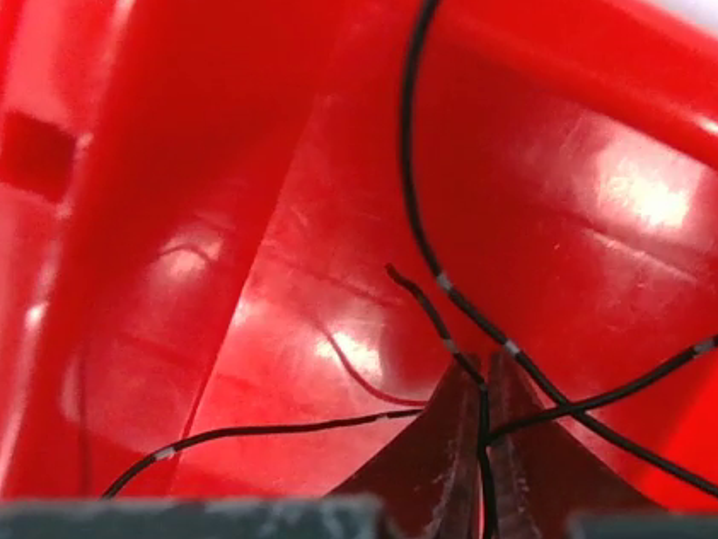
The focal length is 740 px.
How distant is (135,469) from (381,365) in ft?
0.203

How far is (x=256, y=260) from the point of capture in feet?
0.515

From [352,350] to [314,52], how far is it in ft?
0.203

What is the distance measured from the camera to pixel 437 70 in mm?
139

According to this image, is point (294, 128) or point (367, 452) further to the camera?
point (367, 452)

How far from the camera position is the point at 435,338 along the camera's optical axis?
0.516ft

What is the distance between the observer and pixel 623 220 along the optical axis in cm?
14.2

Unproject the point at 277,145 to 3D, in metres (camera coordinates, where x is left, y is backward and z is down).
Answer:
(0.016, -0.148, -0.024)

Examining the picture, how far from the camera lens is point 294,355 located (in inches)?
6.43

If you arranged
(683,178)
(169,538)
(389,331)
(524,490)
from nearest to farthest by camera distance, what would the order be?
(169,538) < (524,490) < (683,178) < (389,331)

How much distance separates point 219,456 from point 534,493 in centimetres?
11.3

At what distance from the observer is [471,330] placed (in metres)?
0.155

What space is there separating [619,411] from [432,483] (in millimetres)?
90

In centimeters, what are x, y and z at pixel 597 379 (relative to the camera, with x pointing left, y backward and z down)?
(-5.1, -15.4, 2.4)

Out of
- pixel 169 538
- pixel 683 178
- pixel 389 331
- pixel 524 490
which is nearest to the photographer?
pixel 169 538

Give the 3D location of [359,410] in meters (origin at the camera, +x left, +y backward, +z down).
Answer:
(0.000, -0.166, 0.031)

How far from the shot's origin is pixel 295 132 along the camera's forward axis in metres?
0.146

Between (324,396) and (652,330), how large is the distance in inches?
2.86

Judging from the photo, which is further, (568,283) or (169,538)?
(568,283)

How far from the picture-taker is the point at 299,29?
0.135 m

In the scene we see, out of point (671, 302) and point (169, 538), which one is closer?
point (169, 538)

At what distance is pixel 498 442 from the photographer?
0.305 ft
